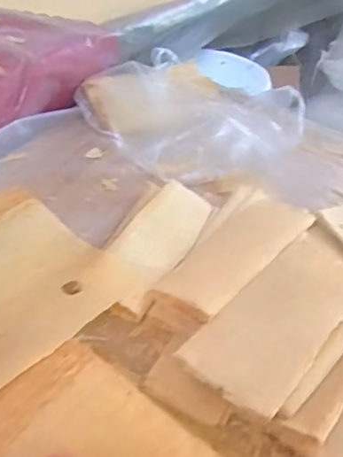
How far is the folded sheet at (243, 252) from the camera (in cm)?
81.1
